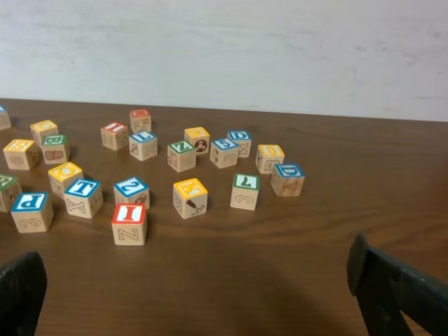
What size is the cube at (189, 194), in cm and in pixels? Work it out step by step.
Physical span ≈ 4.1 cm
Endpoints: (185, 180), (195, 215)
Span in pixels = √((195 - 185)² + (215 - 180)²) = 36 px
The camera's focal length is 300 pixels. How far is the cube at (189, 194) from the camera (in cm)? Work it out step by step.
Depth = focal length × physical span / span in pixels = 300 × 4.1 / 36 = 34.2 cm
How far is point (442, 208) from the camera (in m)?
0.37
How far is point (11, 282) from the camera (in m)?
0.08
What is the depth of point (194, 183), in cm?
34.4
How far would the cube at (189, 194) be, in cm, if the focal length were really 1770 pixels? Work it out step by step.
Depth = focal length × physical span / span in pixels = 1770 × 4.1 / 36 = 201.6 cm
